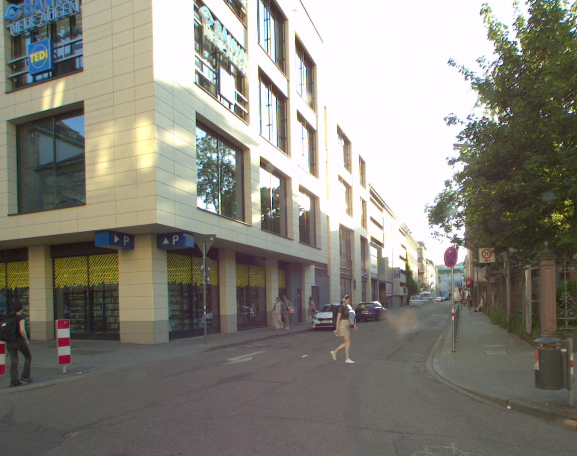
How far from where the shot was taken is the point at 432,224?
134ft

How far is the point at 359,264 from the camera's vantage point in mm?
41976

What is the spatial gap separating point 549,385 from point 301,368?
5.55 metres

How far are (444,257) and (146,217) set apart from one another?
8.89m

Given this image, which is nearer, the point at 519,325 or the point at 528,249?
the point at 528,249

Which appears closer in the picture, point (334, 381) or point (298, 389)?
point (298, 389)

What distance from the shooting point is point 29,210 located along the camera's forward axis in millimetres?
16367

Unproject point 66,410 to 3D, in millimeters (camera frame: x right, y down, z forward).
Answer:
(-3438, 2775, 6155)

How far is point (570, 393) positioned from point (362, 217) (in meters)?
42.4

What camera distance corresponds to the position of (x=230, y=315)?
18.6 metres

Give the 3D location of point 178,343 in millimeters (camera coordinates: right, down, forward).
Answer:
(-4088, 4271, 15154)

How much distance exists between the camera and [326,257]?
91.8ft

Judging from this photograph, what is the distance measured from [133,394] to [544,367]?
6711 millimetres

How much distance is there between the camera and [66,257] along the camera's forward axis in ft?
54.3

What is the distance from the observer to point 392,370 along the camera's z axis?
30.4ft

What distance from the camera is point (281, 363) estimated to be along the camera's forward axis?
10.6m

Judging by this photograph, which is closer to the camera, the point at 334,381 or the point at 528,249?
the point at 334,381

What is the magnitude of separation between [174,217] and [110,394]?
23.6 feet

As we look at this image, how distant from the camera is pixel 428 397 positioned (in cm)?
645

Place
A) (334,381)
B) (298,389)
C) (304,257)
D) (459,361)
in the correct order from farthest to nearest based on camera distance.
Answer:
1. (304,257)
2. (459,361)
3. (334,381)
4. (298,389)

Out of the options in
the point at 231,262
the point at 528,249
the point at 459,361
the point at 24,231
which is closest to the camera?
the point at 459,361

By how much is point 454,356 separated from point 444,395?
14.6ft

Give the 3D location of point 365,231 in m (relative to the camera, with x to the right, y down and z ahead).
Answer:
(8.50, 0.47, 45.61)
